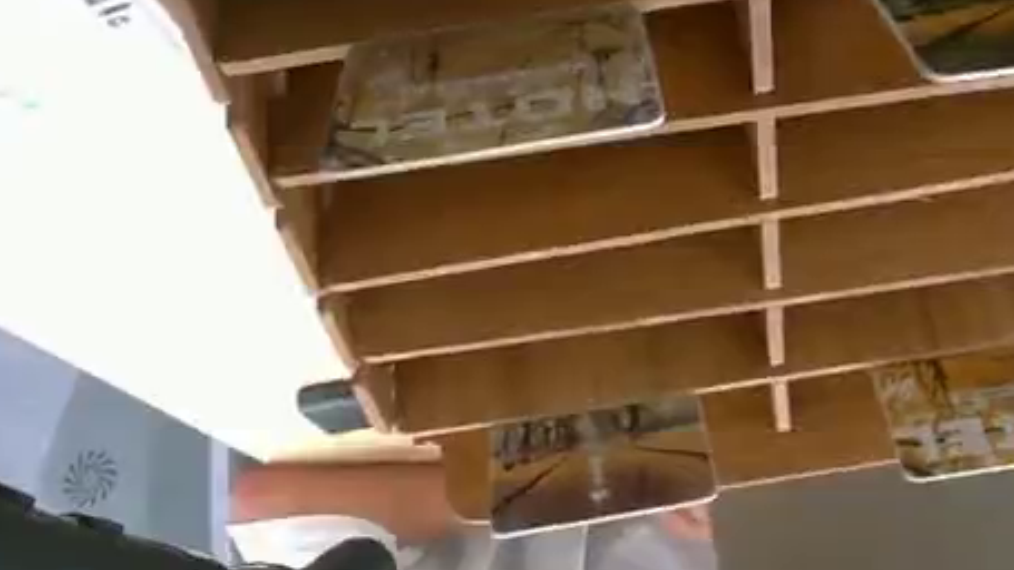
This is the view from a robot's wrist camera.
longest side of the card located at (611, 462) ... 54 mm
